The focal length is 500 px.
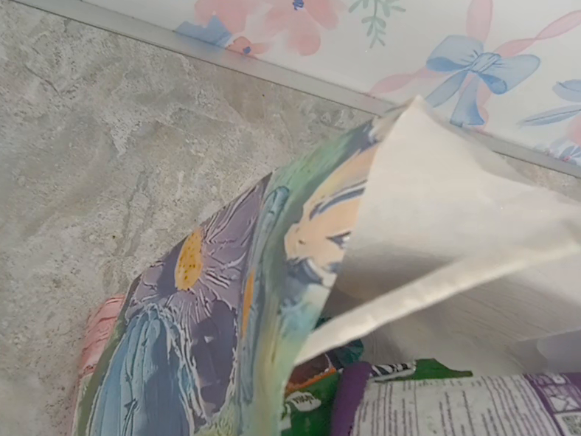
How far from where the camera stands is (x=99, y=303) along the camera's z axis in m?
0.327

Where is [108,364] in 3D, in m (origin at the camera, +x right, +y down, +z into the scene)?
(-0.089, 0.066, 0.237)

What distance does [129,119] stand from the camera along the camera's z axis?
0.395 m

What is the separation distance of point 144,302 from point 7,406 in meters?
0.125

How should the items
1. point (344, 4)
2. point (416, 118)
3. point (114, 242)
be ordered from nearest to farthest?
point (416, 118), point (114, 242), point (344, 4)

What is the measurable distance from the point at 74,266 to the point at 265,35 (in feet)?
0.946

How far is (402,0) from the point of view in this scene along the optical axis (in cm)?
48.7

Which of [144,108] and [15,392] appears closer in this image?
[15,392]

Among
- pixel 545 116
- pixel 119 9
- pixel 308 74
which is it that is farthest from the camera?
pixel 545 116

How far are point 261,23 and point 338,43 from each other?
0.286 ft

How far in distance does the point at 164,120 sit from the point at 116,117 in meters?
0.039

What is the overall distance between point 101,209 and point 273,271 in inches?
10.65

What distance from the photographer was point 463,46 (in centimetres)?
55.0

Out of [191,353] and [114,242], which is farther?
[114,242]

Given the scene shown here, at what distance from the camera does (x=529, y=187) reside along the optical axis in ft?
0.536

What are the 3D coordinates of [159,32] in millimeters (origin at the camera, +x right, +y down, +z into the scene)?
(-124, -162, 465)

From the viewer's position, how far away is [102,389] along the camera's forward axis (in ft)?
0.759

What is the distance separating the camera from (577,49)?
1.892 ft

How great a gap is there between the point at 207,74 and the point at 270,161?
96 millimetres

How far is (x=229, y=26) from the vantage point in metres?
0.483

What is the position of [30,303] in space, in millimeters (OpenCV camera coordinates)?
(-165, 51, 307)

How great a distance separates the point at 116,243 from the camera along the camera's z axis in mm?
351
